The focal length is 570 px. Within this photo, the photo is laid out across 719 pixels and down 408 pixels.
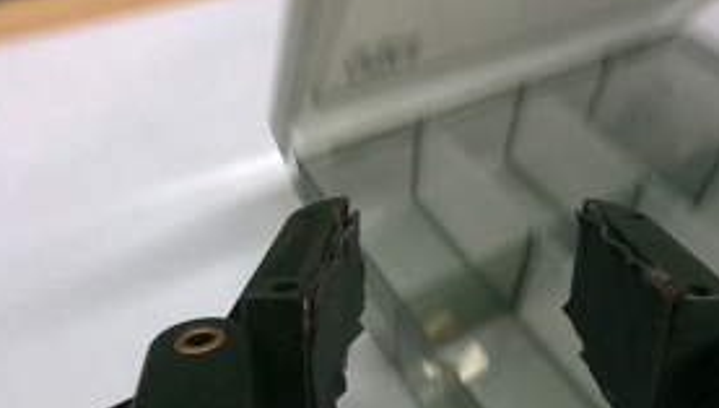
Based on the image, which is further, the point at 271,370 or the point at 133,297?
the point at 133,297

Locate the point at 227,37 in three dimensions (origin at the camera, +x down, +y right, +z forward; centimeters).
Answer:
(-8.9, -7.0, 31.6)

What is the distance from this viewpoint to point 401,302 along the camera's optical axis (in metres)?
0.15

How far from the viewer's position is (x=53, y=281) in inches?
7.94

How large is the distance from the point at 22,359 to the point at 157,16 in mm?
212

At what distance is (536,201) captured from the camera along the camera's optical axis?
22.5 centimetres

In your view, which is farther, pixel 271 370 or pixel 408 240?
pixel 408 240

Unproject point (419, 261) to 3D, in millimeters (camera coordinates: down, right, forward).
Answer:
(21, 22, 204)

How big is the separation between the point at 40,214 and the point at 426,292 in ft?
0.52

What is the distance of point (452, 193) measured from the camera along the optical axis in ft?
0.64

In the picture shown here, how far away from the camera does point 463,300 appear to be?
0.528 ft

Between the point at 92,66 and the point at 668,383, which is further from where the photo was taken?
the point at 92,66

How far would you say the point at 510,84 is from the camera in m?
0.22

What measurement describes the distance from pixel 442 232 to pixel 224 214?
0.277 feet

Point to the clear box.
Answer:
[590, 175]

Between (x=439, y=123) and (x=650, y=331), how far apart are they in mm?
144

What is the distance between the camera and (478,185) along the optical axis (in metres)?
0.18

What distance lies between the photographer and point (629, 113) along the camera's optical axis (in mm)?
237
